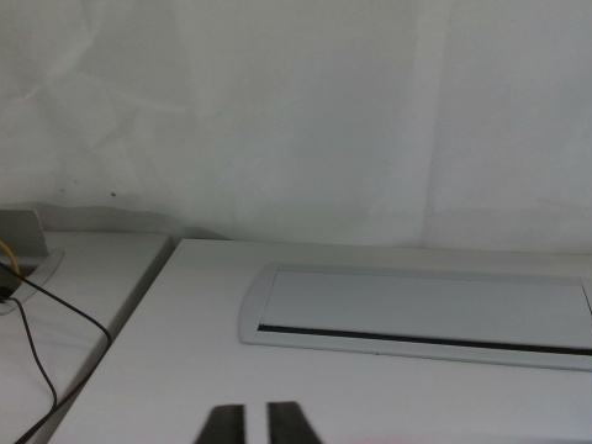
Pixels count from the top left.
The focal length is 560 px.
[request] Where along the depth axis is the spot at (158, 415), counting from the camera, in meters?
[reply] 0.438
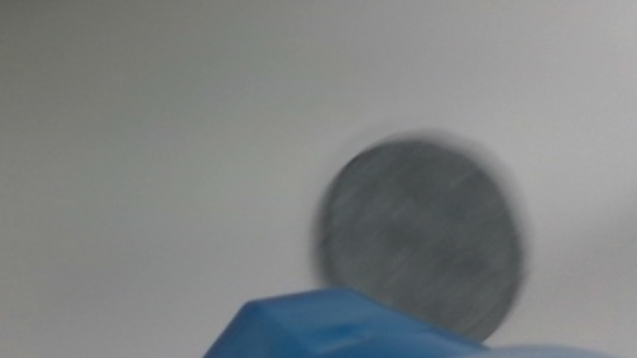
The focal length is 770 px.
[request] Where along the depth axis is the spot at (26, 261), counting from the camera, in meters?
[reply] 0.278
